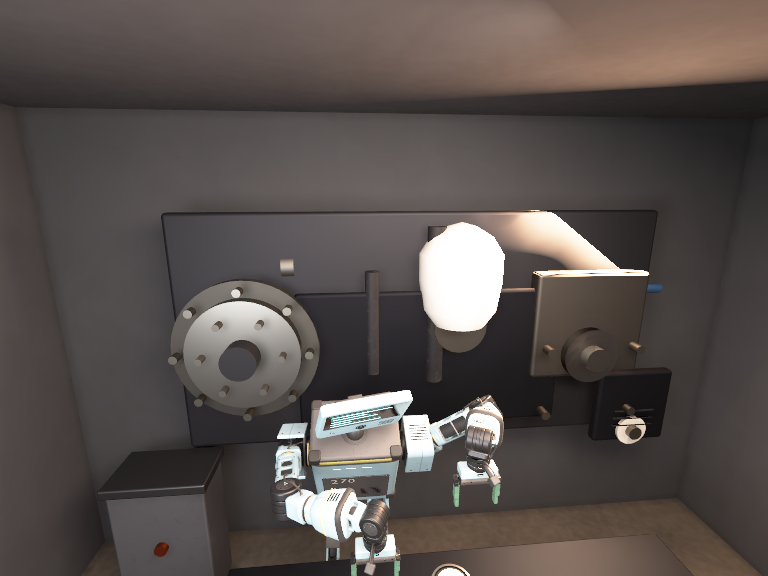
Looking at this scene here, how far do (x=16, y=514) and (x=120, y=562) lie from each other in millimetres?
513

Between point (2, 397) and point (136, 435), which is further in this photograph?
point (136, 435)

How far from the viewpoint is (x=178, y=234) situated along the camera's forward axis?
1.75 meters

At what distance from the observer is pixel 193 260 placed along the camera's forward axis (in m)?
1.78

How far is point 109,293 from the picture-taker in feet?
6.72

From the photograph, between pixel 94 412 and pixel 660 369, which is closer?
pixel 660 369

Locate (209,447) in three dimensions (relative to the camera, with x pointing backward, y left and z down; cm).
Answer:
(-208.9, 94.4, 86.3)

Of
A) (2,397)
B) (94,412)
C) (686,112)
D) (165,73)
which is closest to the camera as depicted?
(165,73)

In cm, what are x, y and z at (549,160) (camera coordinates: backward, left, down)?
(-209.5, -89.8, -69.2)

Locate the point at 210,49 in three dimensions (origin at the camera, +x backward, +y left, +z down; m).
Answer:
(-1.109, 0.498, -0.685)

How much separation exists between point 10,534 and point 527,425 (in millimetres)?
2534

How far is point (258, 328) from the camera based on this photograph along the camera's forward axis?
66.21 inches

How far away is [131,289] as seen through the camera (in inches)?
80.83

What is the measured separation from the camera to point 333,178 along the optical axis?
79.36 inches

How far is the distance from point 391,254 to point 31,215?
69.71 inches

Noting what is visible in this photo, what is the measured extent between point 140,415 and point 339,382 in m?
1.24

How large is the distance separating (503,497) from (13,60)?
318.2 cm

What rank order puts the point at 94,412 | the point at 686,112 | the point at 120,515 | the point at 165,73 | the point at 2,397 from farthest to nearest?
1. the point at 94,412
2. the point at 686,112
3. the point at 120,515
4. the point at 2,397
5. the point at 165,73

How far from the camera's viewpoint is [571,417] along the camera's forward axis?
2166 millimetres

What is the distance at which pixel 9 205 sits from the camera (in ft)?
5.80

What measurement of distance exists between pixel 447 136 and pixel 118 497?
236.3 cm

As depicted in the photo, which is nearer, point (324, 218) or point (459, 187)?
point (324, 218)

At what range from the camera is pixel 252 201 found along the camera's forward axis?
2.01 m
